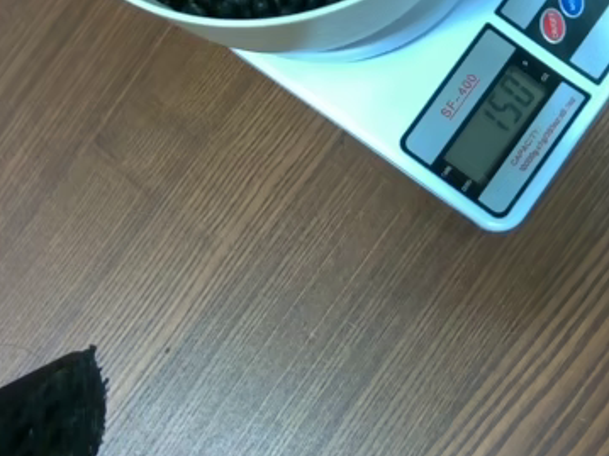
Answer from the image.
Question: Measure the gap from the fingertips to the scale located at (x=470, y=90). Use centimetres. Digits only.
Answer: 17

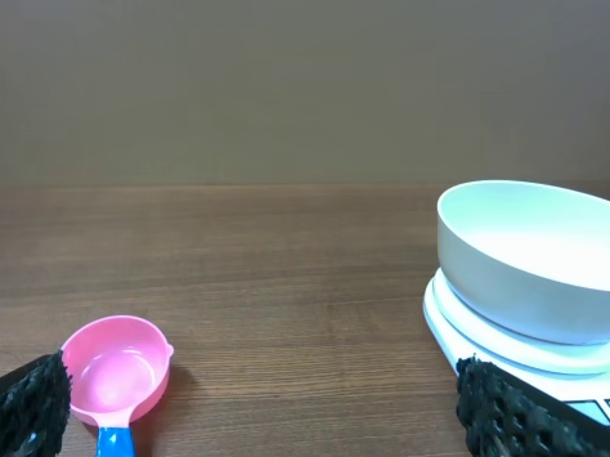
Question: Measure the gap from the fingertips to the bowl located at (x=561, y=263). Use centimetres. Digits only.
Answer: 37

